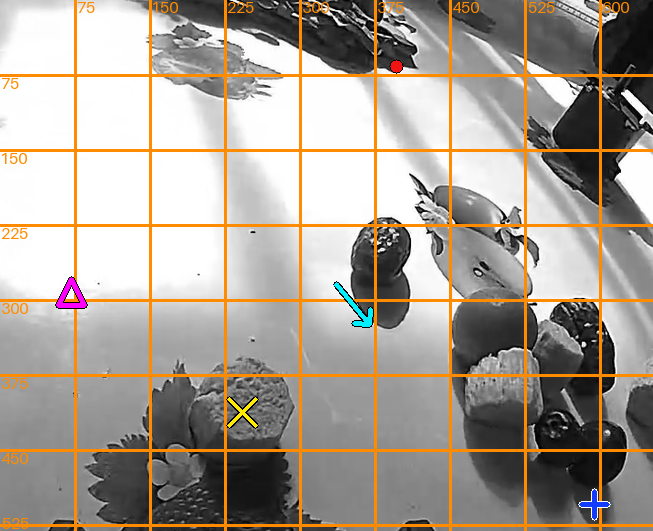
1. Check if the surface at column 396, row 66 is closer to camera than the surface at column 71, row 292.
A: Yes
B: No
B
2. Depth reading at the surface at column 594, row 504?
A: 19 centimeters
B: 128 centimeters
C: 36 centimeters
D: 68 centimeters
A
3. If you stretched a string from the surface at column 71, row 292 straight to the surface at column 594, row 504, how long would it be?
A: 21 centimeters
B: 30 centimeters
A
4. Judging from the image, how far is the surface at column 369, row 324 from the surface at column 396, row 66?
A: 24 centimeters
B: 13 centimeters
A
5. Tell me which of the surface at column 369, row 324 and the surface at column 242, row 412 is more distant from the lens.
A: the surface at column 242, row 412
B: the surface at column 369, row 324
B
